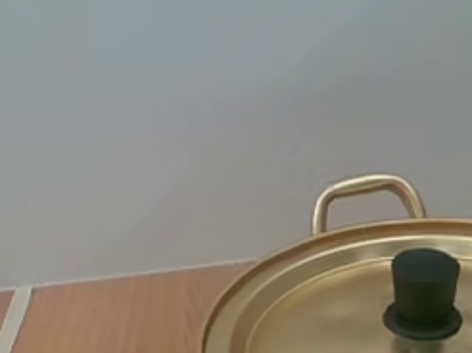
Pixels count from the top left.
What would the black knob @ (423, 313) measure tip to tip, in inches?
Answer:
1.3 in
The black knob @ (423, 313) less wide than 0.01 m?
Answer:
no
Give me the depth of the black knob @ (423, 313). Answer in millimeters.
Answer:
261 mm
